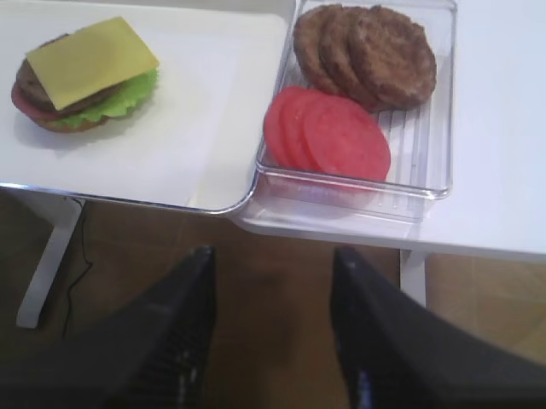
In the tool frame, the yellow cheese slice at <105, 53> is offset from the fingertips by 14.3cm to the left, 4.6cm up and 27.4cm forward.
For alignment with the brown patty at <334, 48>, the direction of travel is right.
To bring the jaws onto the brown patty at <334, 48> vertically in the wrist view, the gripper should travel 5.2cm up.
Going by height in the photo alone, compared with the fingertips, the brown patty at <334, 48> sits higher.
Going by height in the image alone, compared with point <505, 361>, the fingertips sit higher.
